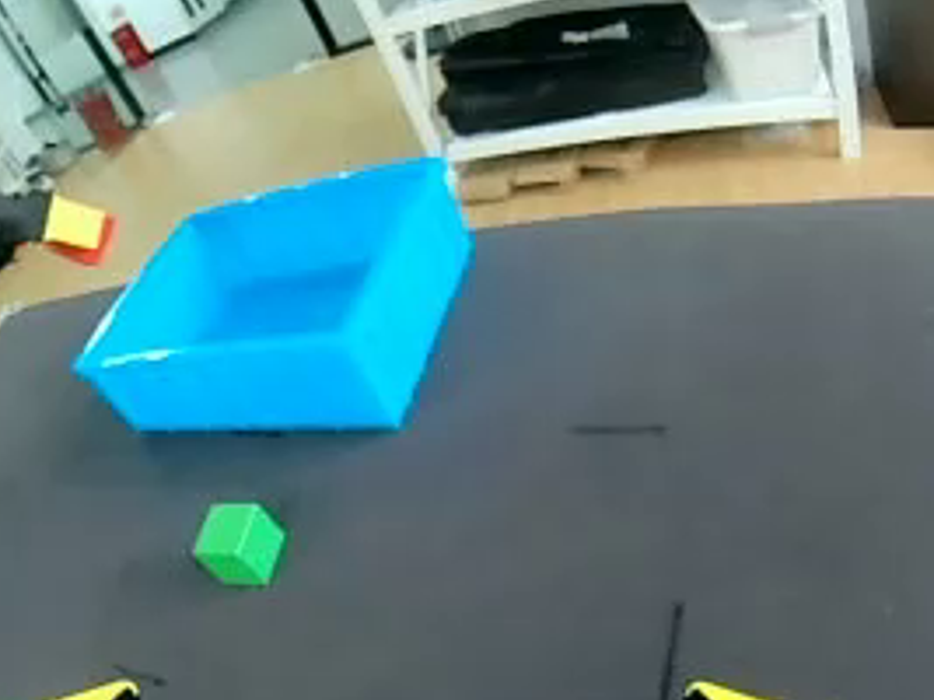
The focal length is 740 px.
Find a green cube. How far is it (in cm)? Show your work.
Pixel: (243, 544)
Opposite edges: (228, 582), (254, 502)
Size in the image = sqrt((254 - 228)^2 + (582 - 502)^2) = 84 px
Real size: about 4.3 cm
Distance = focal length * real size / size in the image = 740 * 4.3 / 84 = 37.9 cm
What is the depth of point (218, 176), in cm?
277.6
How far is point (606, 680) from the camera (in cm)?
27.1
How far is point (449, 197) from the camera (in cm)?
44.1
